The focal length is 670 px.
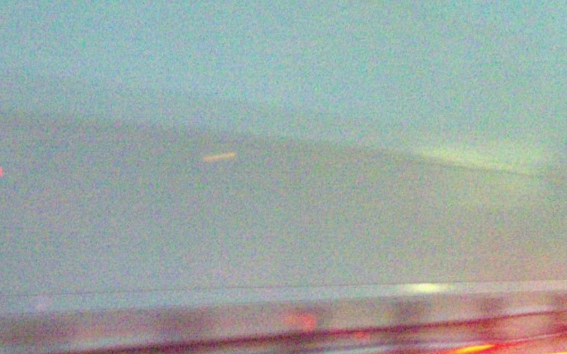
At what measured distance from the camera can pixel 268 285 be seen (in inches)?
96.6

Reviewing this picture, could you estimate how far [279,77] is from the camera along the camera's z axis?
2.51 m

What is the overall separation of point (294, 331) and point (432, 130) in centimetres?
112

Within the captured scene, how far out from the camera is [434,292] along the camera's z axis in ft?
9.87

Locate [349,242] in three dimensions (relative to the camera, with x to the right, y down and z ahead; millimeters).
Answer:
(250, 254, 2714)

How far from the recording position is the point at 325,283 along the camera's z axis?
2.50 meters

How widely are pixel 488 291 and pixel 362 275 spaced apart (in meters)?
0.80

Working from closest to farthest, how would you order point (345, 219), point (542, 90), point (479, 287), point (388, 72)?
point (345, 219) → point (388, 72) → point (479, 287) → point (542, 90)

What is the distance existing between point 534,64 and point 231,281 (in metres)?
2.01

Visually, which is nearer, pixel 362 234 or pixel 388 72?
pixel 362 234

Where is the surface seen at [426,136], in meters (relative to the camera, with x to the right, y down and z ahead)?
(0.60, -0.16, 3.07)

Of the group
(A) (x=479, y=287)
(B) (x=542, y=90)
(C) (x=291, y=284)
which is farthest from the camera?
(B) (x=542, y=90)

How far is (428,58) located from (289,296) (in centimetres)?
126

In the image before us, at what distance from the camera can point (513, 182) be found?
3.42 meters

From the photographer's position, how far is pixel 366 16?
277cm

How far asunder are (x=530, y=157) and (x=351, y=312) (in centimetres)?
135

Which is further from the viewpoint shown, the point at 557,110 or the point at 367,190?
the point at 557,110

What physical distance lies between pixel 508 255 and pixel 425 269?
58 centimetres

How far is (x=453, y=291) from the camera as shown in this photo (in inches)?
120

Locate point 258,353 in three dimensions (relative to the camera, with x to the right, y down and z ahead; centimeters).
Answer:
(-9, 60, 235)

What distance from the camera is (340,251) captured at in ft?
8.86

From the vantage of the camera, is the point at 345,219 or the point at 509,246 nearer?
the point at 345,219

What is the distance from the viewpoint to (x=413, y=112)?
2981 mm
